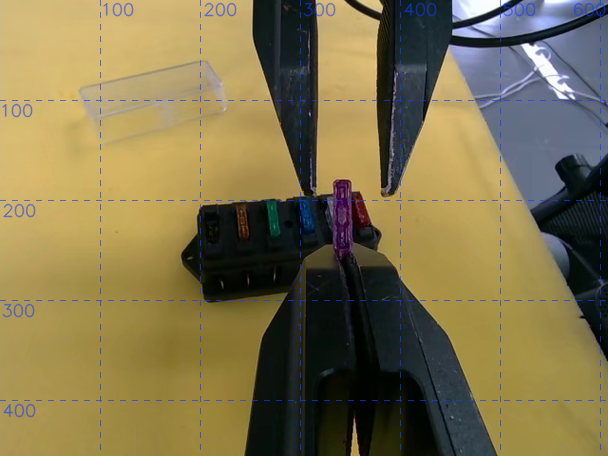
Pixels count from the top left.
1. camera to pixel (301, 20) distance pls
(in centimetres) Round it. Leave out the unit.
9
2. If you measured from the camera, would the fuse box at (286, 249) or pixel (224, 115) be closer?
fuse box at (286, 249)
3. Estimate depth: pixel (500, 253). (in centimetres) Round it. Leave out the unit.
23
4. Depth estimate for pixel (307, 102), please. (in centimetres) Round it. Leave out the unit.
9
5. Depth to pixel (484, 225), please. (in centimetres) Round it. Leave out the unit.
24
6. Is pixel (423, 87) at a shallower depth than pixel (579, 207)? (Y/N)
Y
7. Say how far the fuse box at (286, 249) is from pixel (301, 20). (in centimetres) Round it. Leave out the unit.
11
